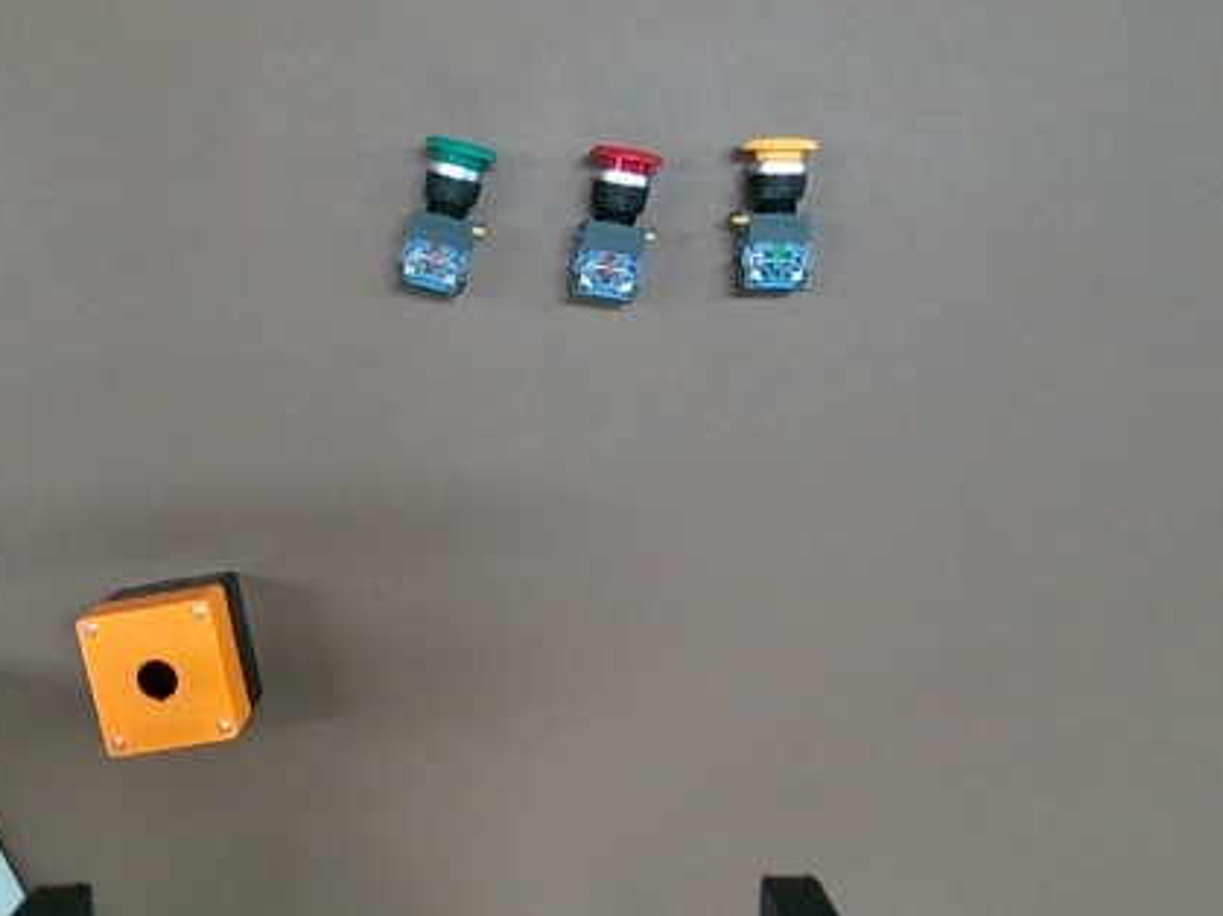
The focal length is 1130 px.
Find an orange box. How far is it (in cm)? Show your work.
Position in the image: (167, 657)
Edges: (89, 681), (252, 649)
Size in the image = sqrt((252 - 89)^2 + (681 - 649)^2) = 166 px
True size ≈ 8.7 cm
Distance from the camera = focal length * true size / size in the image = 1130 * 8.7 / 166 = 59.2 cm
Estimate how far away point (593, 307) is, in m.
0.622
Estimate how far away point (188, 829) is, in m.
0.681
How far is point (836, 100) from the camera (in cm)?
60.0
